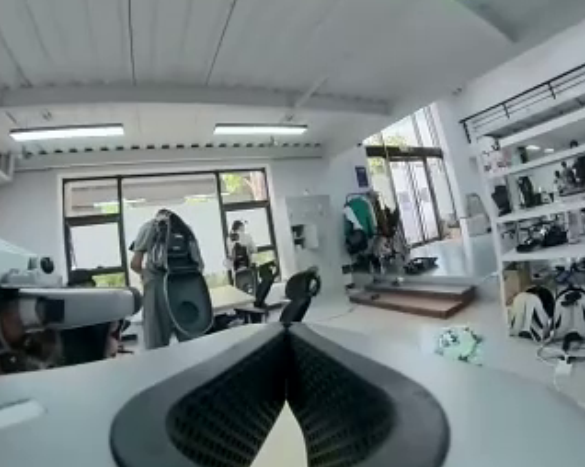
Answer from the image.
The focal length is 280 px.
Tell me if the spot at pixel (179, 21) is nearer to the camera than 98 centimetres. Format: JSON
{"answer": false}
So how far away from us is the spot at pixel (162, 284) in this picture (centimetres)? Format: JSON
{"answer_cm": 168.7}
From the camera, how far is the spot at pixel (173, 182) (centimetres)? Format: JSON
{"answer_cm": 444.1}
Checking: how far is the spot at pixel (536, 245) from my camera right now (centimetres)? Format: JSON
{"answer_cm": 211.7}
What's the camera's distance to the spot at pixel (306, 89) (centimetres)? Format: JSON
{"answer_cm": 295.8}
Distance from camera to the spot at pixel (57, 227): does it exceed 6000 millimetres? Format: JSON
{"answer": false}
